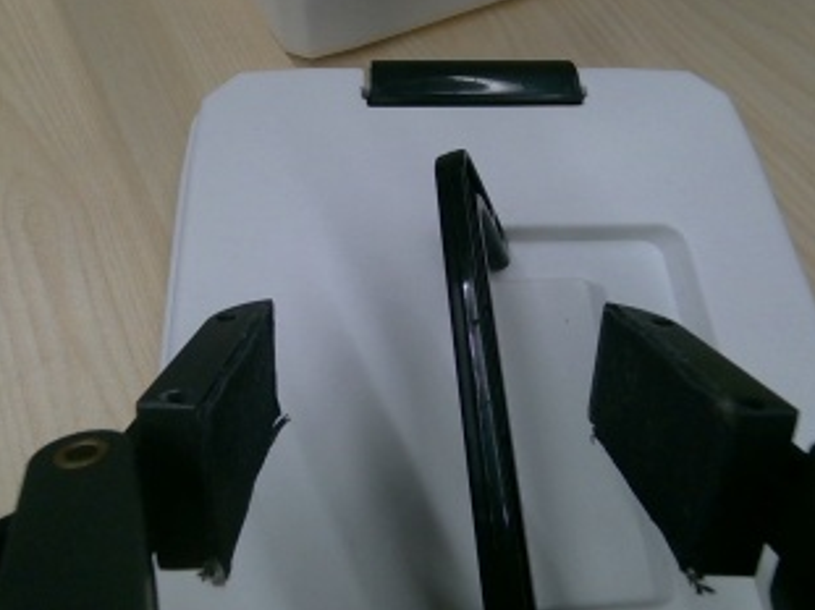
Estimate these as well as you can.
At which pixel can you see a white lid, and how far away, in m?
=> column 323, row 221, 0.160 m
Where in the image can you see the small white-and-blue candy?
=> No small white-and-blue candy in view, so I can't say.
Do you see a black latch anywhere?
=> Yes
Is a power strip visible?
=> No
